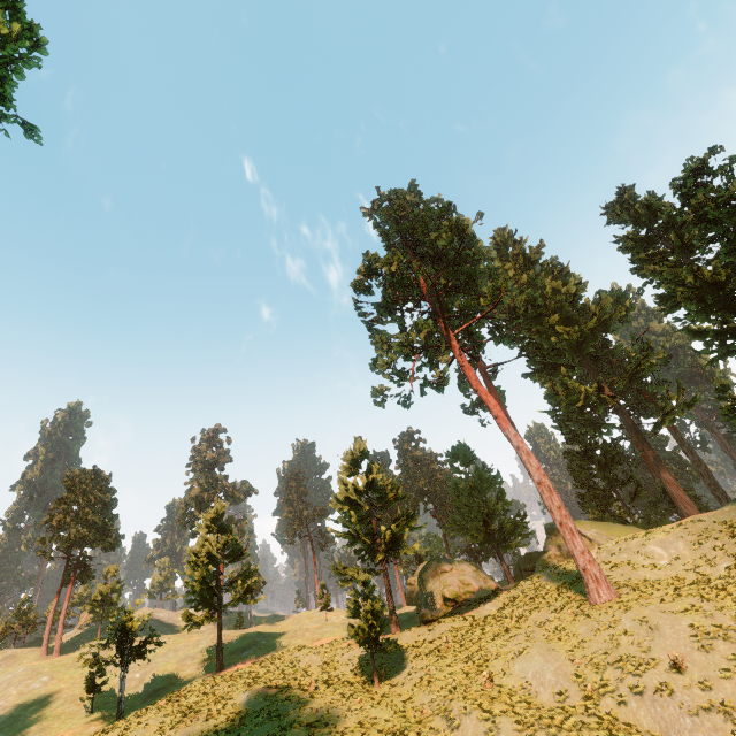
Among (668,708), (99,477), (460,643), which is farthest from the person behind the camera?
(99,477)

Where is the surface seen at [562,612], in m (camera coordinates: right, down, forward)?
(12.65, 15.85, 23.88)

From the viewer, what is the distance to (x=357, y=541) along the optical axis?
3294 cm

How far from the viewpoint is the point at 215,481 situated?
217ft

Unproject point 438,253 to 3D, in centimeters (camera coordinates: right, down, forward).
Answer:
(790, -1278, 4109)

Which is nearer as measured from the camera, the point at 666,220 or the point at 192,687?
the point at 192,687

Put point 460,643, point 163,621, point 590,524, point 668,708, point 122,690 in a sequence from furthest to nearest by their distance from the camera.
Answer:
1. point 163,621
2. point 590,524
3. point 122,690
4. point 460,643
5. point 668,708

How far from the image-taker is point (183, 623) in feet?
217

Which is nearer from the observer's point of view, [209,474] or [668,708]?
[668,708]

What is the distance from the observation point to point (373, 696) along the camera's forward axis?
2122 cm

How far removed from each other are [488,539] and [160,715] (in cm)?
3061

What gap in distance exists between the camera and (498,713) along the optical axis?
54.6ft

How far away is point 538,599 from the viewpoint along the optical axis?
26250 millimetres

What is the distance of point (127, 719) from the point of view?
81.5 feet

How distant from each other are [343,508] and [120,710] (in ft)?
70.3

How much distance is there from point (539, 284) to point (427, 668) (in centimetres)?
4507

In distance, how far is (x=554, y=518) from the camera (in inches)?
1001

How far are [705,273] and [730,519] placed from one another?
84.6 ft

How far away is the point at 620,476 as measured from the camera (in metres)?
72.8

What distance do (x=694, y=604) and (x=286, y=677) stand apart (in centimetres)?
2582

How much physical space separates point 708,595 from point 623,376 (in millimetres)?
30013

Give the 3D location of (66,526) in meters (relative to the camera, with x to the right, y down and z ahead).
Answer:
(-43.84, 22.96, 53.44)

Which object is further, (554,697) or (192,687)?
(192,687)
